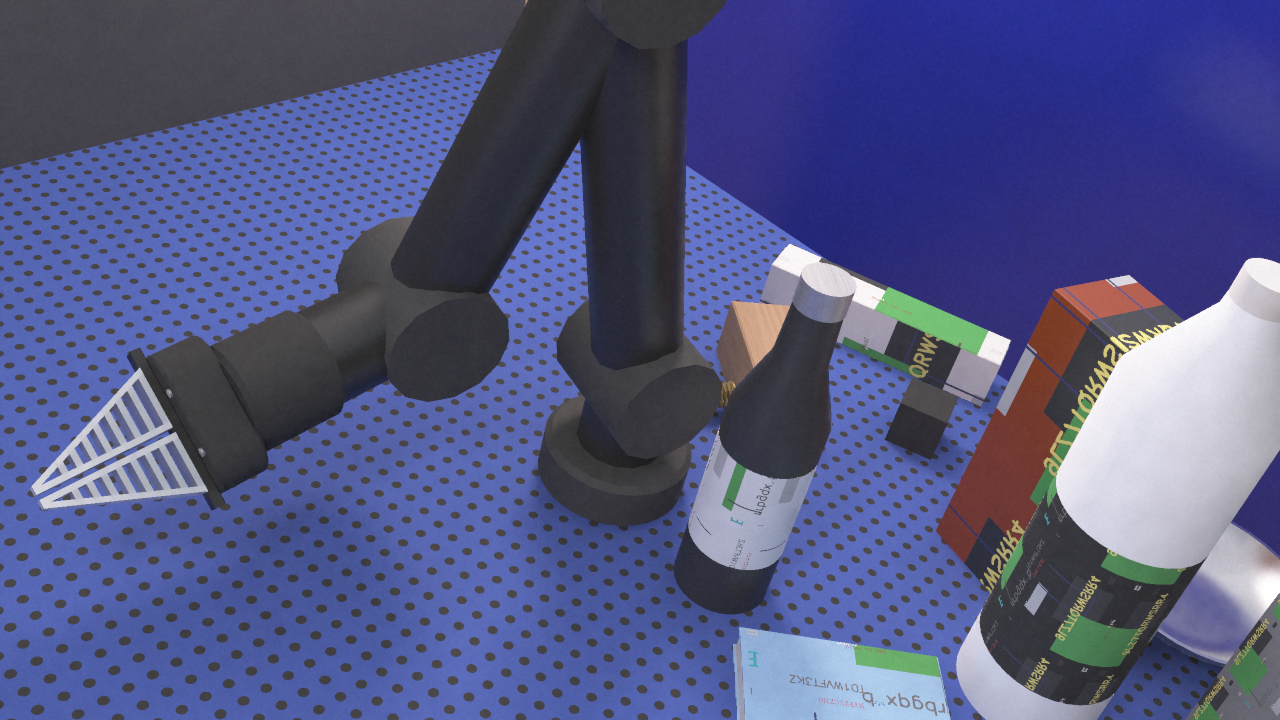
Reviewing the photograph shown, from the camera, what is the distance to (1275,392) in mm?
659

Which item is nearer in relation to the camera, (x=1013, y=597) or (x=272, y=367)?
(x=272, y=367)

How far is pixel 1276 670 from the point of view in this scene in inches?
29.23

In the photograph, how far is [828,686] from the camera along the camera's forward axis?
77.7cm

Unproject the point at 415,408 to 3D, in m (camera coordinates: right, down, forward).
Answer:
(-0.150, 0.032, 0.911)

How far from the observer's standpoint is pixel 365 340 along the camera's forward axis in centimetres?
73.5

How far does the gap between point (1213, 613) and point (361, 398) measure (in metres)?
0.59

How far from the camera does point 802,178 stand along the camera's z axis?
1.56 m

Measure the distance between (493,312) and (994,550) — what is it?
366 millimetres

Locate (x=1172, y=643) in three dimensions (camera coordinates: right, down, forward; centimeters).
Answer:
(33.4, 17.8, 85.3)

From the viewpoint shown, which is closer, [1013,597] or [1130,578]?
[1130,578]

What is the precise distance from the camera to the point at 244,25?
3.637 feet

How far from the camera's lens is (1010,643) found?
0.78m

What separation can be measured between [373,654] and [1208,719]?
48.1 centimetres

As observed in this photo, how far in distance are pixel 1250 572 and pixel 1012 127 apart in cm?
56.5

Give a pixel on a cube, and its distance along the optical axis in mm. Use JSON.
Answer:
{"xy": [921, 418], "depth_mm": 971}

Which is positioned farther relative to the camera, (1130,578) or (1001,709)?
(1001,709)

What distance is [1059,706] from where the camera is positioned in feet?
2.54
